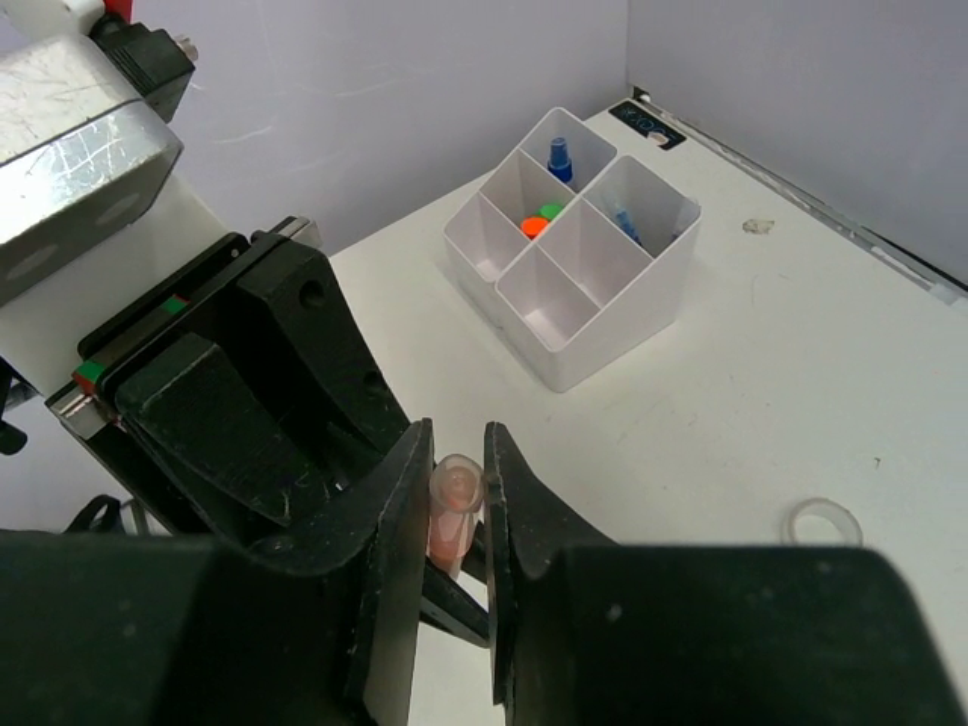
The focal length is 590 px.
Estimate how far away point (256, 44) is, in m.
0.529
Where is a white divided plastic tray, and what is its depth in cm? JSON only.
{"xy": [577, 294], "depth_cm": 49.1}
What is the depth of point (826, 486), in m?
0.453
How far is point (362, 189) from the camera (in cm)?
69.1
